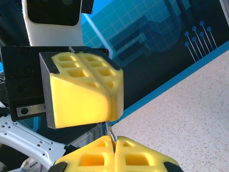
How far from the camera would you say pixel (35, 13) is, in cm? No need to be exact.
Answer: About 12 centimeters from the camera.
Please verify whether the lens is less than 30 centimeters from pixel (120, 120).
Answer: No
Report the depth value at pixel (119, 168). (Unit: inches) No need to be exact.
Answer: Around 2 inches.
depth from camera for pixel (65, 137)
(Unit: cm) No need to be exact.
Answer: It's about 75 centimeters away.
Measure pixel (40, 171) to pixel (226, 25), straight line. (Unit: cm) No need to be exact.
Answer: The distance is about 97 centimeters.
